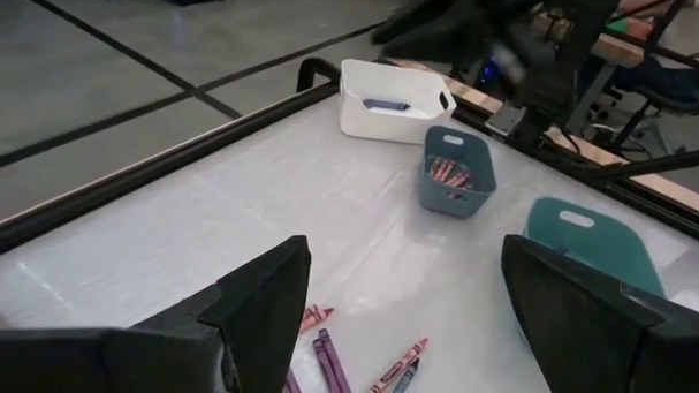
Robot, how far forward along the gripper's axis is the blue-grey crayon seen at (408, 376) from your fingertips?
0.182 m
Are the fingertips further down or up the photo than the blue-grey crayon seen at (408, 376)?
up
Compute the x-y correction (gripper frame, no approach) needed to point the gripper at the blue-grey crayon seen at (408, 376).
right by 0.025 m and down by 0.240 m
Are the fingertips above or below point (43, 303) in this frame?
above
